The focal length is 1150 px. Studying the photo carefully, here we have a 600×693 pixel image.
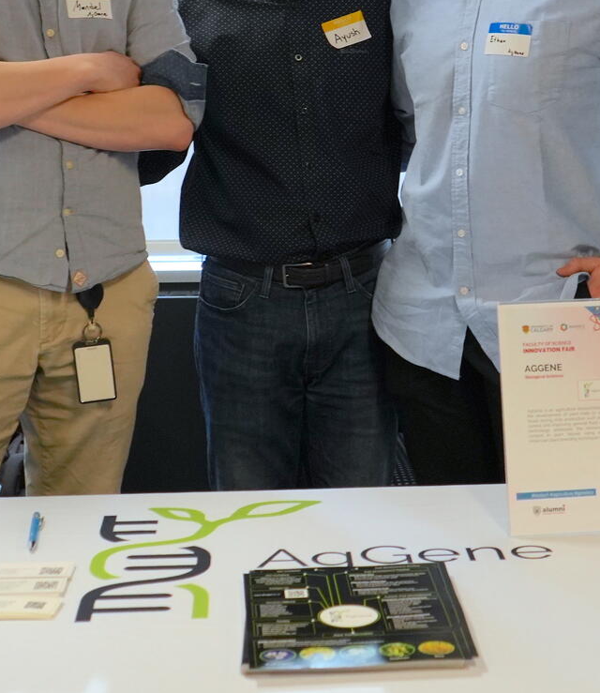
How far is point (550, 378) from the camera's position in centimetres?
149

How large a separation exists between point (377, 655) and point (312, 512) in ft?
1.51

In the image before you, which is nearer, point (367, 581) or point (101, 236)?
point (367, 581)

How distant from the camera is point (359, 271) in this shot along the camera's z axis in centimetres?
229

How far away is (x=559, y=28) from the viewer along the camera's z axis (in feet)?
6.37

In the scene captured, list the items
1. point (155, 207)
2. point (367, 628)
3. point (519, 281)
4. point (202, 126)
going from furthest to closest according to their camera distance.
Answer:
point (155, 207)
point (202, 126)
point (519, 281)
point (367, 628)

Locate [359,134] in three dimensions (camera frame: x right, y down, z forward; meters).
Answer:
(0.12, -0.42, 2.27)

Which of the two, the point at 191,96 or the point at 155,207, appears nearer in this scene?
the point at 191,96

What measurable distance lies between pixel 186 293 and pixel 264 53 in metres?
1.46

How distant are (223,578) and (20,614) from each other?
0.25 m

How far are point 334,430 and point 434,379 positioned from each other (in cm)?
32

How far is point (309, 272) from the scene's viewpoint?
88.3 inches

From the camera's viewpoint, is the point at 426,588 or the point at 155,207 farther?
the point at 155,207

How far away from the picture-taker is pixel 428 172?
207 centimetres

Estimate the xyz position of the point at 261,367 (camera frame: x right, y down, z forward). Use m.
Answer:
(-0.08, 0.04, 2.29)

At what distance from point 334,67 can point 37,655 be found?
140cm

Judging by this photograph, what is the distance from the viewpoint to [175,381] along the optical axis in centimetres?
359

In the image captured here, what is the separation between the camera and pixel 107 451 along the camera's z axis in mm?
2114

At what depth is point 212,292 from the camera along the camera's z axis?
92.4 inches

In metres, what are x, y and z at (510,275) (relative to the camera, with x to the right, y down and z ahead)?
(0.36, -0.12, 1.99)

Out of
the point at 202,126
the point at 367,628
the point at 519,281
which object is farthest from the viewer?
the point at 202,126

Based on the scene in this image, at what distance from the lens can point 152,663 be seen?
1.19 metres

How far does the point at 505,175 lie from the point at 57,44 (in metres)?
0.82
